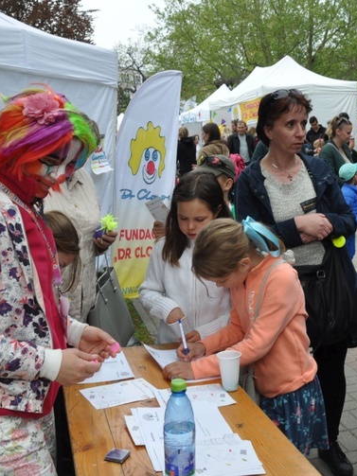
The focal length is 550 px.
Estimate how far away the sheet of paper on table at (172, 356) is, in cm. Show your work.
Opposite edges: (143, 344), (206, 380)
Actual size ≈ 34.8 cm
Size in the image = √((206 - 143)² + (380 - 344)²) = 73 px
Distance from the camera = focal length · actual size / size in the image = 550 · 34.8 / 73 = 262.2 cm
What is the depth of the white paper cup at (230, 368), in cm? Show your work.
Opposite edges: (228, 349), (228, 392)
Actual size ≈ 17.1 cm
Size in the image = 392 - 349 = 43 px
Distance from the camera = focal length · actual size / size in the image = 550 · 17.1 / 43 = 218.7 cm
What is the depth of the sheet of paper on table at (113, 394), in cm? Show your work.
Opposite edges: (86, 400), (155, 387)
Actual size ≈ 28.9 cm
Size in the image = √((155 - 86)² + (400 - 387)²) = 70 px
Distance from the camera = focal length · actual size / size in the image = 550 · 28.9 / 70 = 227.1 cm
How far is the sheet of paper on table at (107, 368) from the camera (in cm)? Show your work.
Opposite edges: (81, 383), (128, 362)
Actual size ≈ 23.7 cm
Size in the image = √((128 - 81)² + (383 - 362)²) = 51 px
Distance from the camera = focal length · actual size / size in the image = 550 · 23.7 / 51 = 255.6 cm
